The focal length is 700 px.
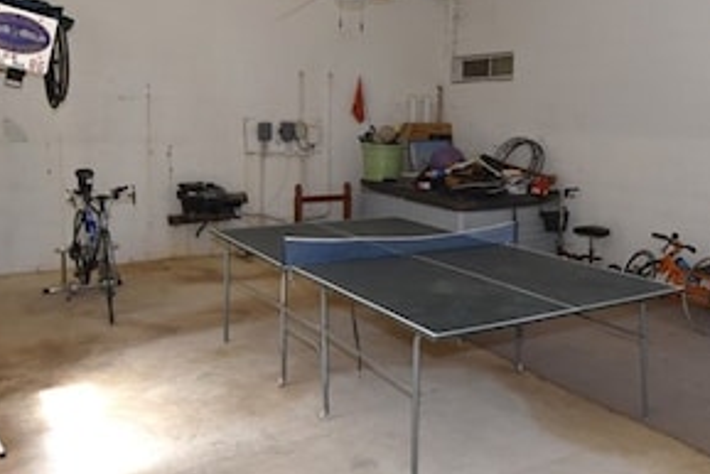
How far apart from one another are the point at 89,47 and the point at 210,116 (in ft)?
4.20

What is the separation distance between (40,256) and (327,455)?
472cm

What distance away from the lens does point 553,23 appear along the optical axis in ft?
22.9

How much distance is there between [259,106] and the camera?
7.87m

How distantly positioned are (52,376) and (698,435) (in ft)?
12.1

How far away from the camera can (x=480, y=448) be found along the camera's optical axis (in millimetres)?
3489

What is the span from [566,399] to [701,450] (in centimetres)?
82

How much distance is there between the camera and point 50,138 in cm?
707

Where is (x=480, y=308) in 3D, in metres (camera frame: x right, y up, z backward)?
(0.59, -0.32, -3.24)

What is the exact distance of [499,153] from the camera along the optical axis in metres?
7.77

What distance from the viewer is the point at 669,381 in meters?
4.15

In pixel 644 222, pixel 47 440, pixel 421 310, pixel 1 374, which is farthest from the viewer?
pixel 644 222

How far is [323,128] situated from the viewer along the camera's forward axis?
324 inches

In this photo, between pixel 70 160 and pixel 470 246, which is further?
pixel 70 160

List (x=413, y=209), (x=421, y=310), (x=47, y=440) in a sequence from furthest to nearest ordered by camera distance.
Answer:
(x=413, y=209) → (x=47, y=440) → (x=421, y=310)

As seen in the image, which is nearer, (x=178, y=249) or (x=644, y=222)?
(x=644, y=222)

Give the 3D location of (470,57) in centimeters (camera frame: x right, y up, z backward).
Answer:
(142, 218, -827)

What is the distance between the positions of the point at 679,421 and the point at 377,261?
1.93 meters

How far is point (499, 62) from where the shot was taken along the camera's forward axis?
25.6 ft

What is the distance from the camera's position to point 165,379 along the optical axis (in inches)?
177

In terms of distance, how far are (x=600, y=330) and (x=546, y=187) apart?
221 centimetres

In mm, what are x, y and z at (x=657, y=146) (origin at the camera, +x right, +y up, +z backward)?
(2763, 826, -6028)

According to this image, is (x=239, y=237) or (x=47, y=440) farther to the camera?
(x=239, y=237)
